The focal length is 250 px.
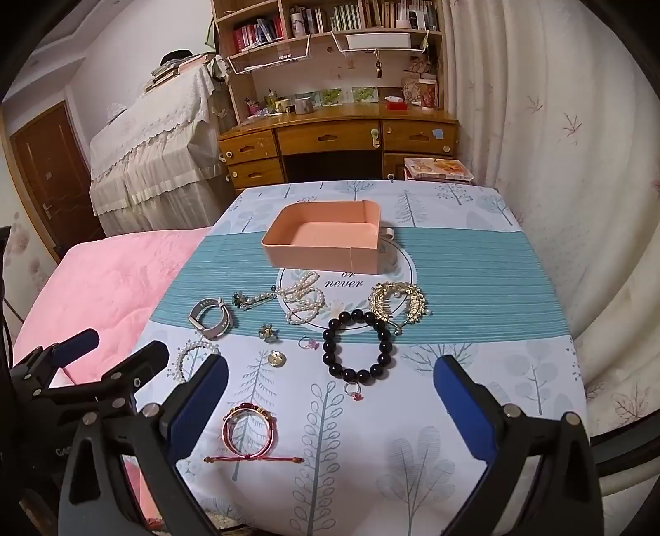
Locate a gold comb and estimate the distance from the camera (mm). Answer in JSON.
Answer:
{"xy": [398, 301], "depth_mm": 321}

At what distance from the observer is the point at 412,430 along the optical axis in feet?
0.69

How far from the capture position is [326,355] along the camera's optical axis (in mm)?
271

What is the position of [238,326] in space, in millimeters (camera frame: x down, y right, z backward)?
(58, -127, -327)

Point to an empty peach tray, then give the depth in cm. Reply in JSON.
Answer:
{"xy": [314, 254], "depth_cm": 35.7}

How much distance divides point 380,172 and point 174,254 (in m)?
1.12

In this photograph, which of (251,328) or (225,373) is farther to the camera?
(251,328)

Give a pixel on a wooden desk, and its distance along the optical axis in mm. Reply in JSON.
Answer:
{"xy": [338, 136], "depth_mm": 1003}

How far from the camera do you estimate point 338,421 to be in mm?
228

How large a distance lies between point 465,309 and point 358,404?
183mm

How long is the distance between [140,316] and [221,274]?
37.9 cm

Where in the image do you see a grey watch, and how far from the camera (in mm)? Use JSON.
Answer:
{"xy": [210, 316], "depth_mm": 346}

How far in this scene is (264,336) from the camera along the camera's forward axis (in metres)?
0.30

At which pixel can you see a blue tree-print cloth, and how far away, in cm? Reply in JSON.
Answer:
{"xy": [474, 268], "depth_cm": 34.0}

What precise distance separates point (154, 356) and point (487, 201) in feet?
2.01

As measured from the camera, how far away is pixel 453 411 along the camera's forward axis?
0.276 ft

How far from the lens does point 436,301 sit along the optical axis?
12.25 inches

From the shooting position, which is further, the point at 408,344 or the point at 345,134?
the point at 345,134

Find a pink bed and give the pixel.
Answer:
[107, 276]

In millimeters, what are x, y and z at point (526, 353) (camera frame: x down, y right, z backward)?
(86, 241, -235)

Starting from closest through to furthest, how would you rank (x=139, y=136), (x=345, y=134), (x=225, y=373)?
(x=225, y=373)
(x=345, y=134)
(x=139, y=136)

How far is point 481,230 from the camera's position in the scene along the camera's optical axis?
1.300 feet

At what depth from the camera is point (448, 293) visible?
1.040 ft
